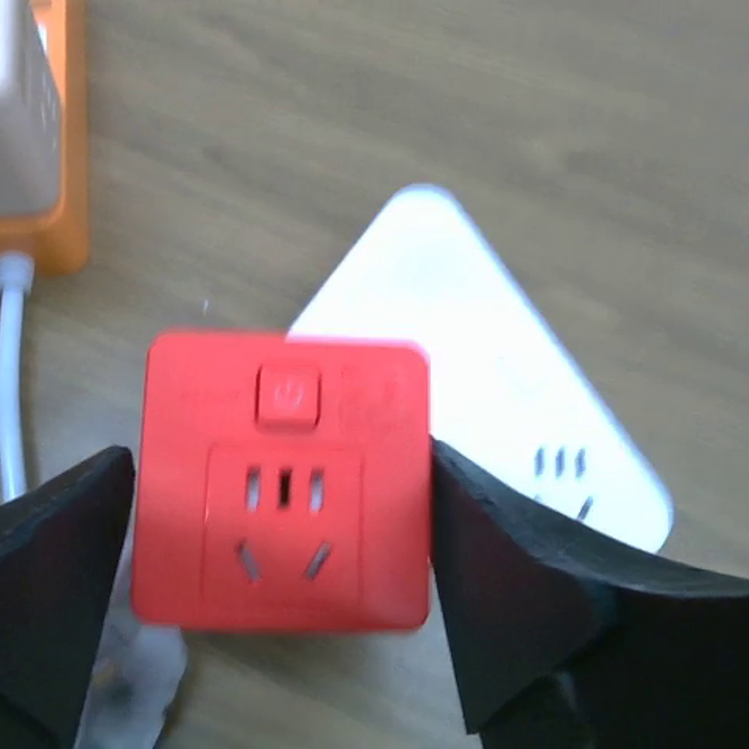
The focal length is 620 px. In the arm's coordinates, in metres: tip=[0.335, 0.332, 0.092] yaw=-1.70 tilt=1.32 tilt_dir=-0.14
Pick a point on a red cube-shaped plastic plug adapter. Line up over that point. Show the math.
Red cube-shaped plastic plug adapter: pixel (286, 484)
Spot straight below the gripper: (275, 458)
Offset right in the picture ~ 0.003 m
Offset up in the picture ~ -0.013 m
Picture right, in the arm's axes = (cos(yaw), sin(yaw)) = (cos(-1.70), sin(-1.70)) = (-0.129, -0.992)
Picture up, in the arm's axes = (-sin(yaw), cos(yaw)) = (0.992, -0.129)
Move = offset right * picture right + offset up * picture up = 0.003 * (-0.129, -0.992) + (-0.013) * (0.992, -0.129) = (-0.013, -0.001) m
Target = tip + move = (0.335, 0.332) + (-0.013, -0.001) = (0.322, 0.331) m
Distance to move = sqrt((-0.013)**2 + (-0.001)**2) = 0.013 m
Lined up already (within 0.02 m)? 0.013 < 0.02, so yes
